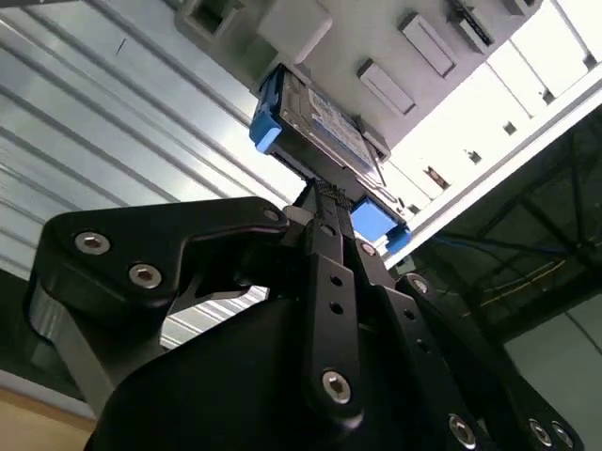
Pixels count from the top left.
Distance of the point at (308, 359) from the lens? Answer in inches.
Looks like 2.6 in.

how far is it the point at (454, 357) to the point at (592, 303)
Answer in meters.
Best guess: 1.882 m.

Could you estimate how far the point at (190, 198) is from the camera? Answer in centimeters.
40.0 cm from the camera.

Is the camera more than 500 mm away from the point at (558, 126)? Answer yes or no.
no

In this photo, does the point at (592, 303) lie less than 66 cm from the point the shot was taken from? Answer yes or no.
no

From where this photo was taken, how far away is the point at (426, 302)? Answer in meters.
Looks like 0.108 m.

